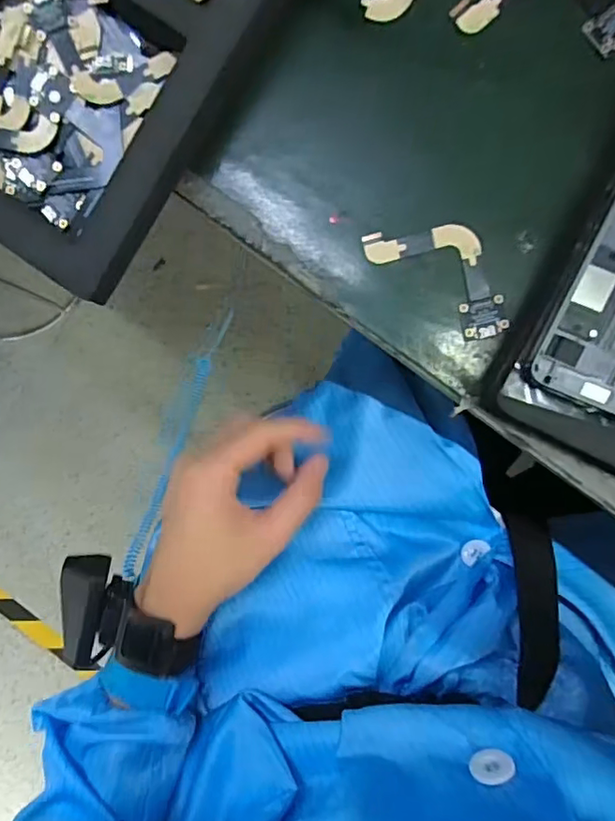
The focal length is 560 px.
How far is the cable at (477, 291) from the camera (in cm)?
27.3
